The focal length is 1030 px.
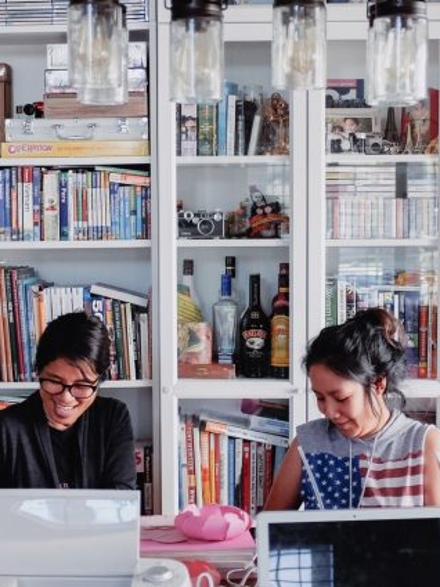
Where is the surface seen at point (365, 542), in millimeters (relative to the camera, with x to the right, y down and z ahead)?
(249, 423, 1736)

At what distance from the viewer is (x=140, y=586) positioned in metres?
1.64

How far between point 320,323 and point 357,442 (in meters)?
0.83

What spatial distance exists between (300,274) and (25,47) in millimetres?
1203

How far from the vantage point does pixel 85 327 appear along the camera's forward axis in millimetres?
2655

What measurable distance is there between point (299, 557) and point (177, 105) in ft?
6.10

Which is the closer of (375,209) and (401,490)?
(401,490)

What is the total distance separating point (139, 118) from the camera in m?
3.24

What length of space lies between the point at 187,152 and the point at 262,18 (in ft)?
1.53

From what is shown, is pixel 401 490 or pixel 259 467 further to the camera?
pixel 259 467

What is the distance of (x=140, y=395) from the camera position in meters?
3.53

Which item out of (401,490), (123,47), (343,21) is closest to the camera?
(123,47)

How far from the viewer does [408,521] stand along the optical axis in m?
1.75

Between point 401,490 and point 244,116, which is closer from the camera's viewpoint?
point 401,490

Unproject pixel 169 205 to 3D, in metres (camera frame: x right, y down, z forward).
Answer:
(-0.16, -0.27, 3.20)

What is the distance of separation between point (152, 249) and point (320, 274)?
0.53 meters

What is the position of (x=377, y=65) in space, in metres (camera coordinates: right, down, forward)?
(0.26, -0.38, 1.72)

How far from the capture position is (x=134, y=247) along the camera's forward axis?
3.28 m

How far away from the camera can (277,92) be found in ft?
10.7

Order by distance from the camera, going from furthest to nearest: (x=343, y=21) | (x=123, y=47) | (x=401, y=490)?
(x=343, y=21), (x=401, y=490), (x=123, y=47)

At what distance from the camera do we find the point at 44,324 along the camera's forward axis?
10.9 ft

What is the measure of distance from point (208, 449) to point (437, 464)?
3.71 ft

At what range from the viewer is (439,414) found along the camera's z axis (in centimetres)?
322
